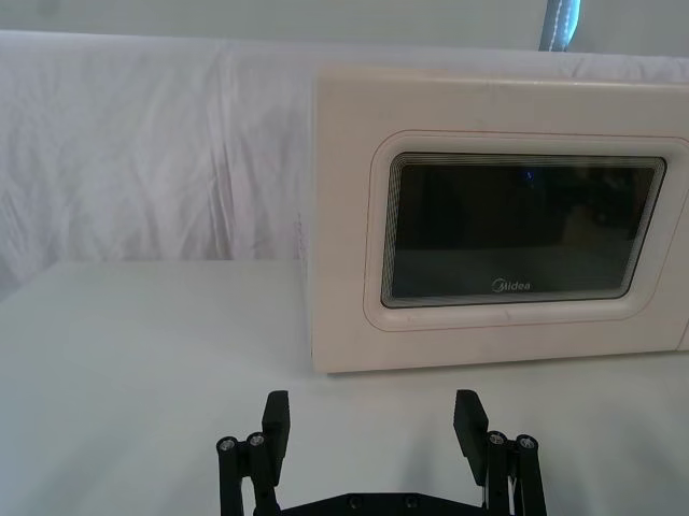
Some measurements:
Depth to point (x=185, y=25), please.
About 79 centimetres
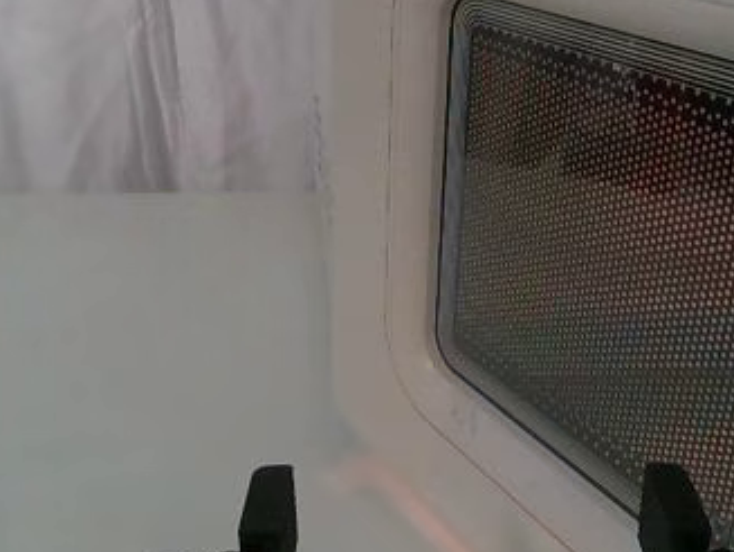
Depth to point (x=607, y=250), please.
About 23 centimetres
